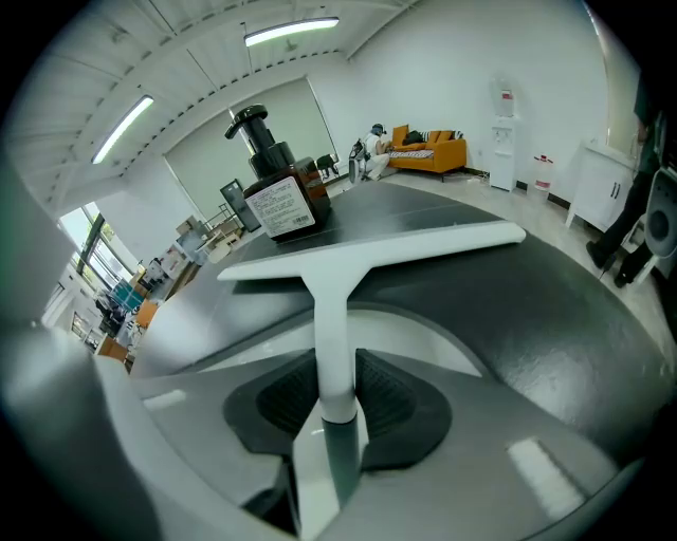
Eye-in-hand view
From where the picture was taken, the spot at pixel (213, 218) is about 3.12 m away.
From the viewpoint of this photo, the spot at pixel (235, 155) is 2.72 m away.
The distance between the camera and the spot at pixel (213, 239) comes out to 2.32 m.
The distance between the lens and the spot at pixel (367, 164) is 2.54 m.
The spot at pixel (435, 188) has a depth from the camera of 1.81 m.
